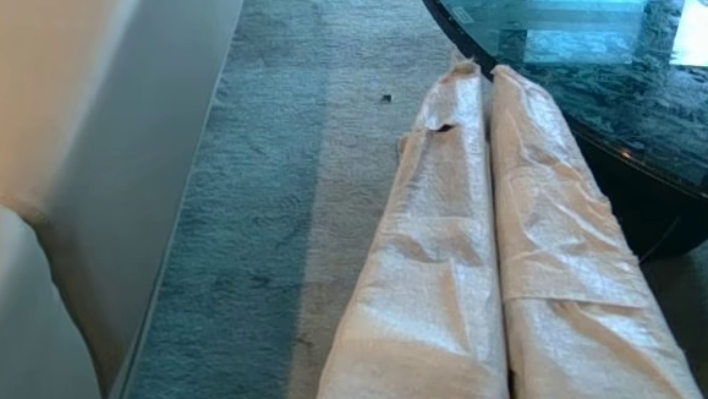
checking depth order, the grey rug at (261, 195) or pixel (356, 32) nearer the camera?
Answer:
grey rug at (261, 195)
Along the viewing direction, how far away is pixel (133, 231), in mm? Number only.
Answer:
703
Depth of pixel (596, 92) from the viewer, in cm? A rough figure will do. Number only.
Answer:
56
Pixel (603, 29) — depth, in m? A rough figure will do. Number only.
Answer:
0.62
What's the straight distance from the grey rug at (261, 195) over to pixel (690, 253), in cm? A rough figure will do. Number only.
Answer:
58
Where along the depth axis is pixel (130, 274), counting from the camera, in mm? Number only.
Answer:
699
